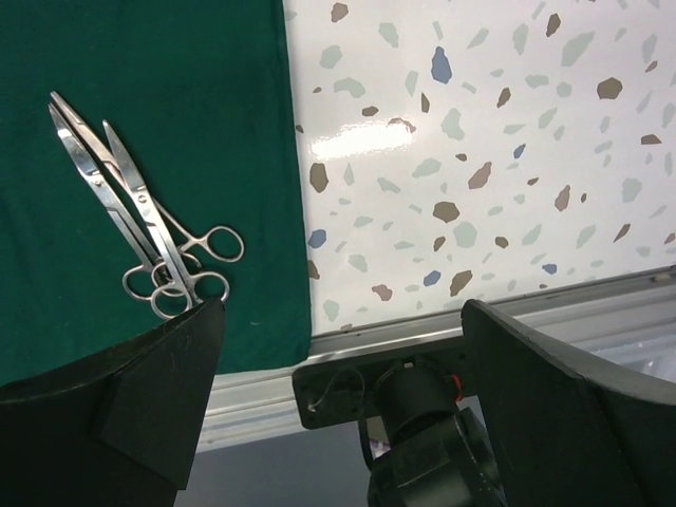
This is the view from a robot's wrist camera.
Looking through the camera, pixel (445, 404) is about 0.332 metres away.
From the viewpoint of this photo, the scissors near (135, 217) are 0.265 metres away.
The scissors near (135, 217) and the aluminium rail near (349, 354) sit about 0.196 metres from each other.
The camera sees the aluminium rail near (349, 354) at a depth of 0.354 metres.
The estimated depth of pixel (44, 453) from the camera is 0.062 metres.
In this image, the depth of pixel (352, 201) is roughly 0.290 metres.
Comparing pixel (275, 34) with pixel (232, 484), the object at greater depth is pixel (232, 484).
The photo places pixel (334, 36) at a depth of 0.238 metres.
